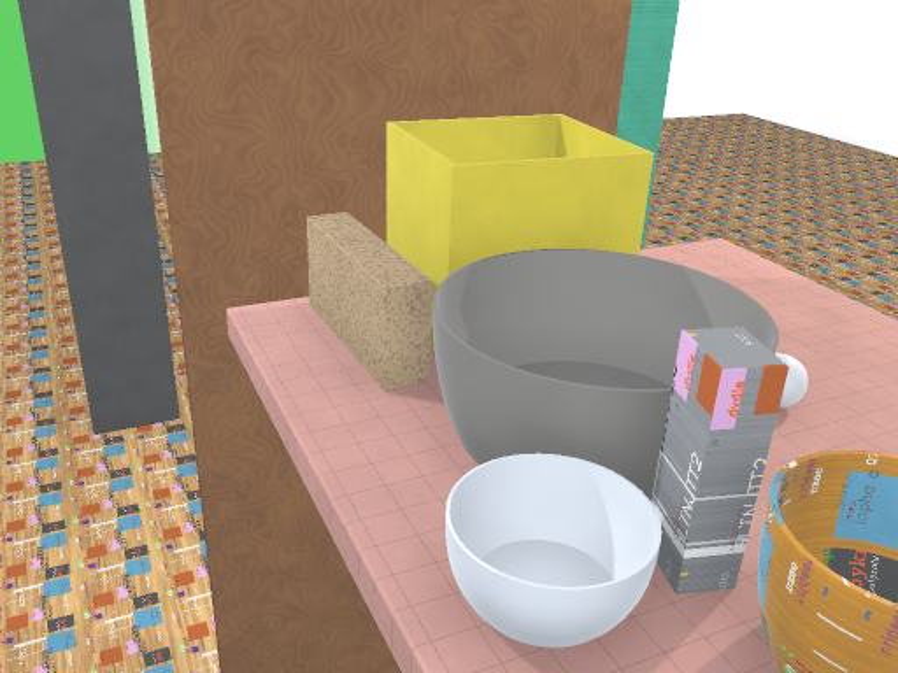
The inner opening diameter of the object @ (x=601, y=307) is 0.210m.
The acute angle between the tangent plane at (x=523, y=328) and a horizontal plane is 75°.
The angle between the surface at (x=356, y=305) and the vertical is 0°.
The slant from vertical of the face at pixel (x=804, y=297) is 90°.
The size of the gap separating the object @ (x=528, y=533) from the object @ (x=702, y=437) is 0.015m.
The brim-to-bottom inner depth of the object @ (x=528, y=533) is 0.047m.
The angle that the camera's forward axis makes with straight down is 64°.
